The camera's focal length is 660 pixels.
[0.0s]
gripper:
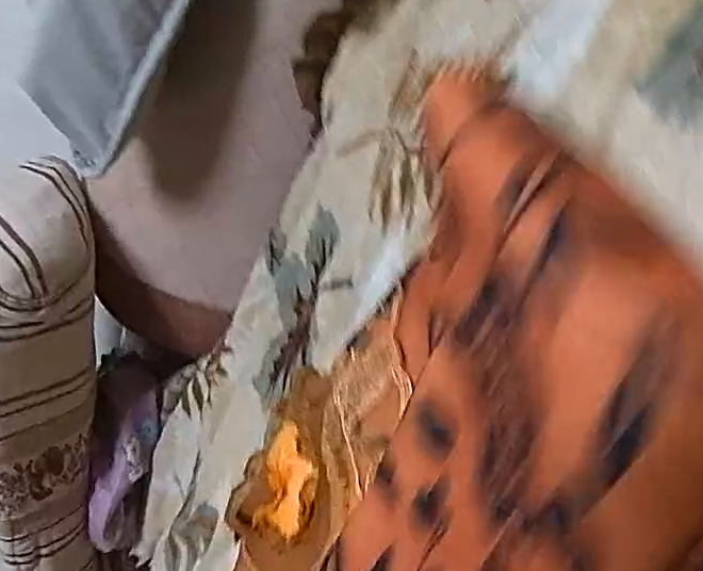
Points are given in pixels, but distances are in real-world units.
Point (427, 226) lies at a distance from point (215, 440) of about 35.2 cm.
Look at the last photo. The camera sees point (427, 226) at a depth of 30.1 cm.
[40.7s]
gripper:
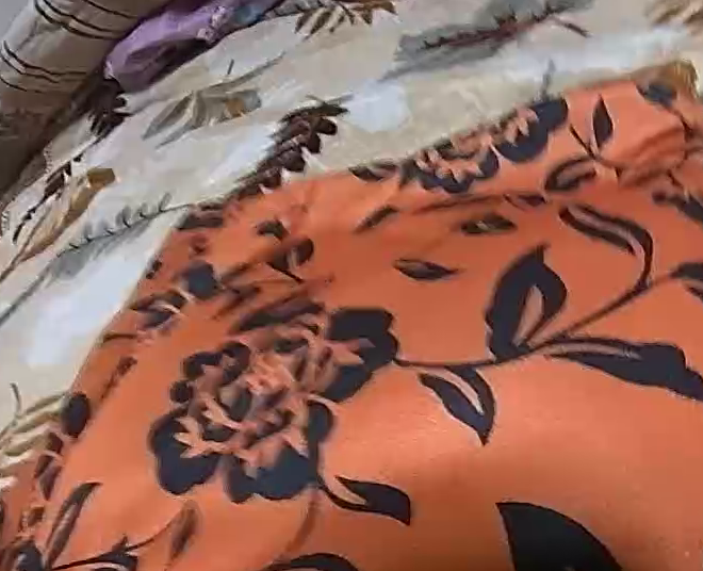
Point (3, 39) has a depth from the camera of 58.8 cm.
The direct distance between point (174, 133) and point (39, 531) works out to 43.9 cm.
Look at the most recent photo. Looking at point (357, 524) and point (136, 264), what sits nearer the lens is point (357, 524).
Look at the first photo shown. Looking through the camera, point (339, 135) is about 45.4 cm away.
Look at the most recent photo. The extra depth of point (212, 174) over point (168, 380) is 25.7 cm.
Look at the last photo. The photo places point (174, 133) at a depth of 55.8 cm.
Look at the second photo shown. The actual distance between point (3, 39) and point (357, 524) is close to 67.3 cm.
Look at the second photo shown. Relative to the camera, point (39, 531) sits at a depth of 17.6 cm.
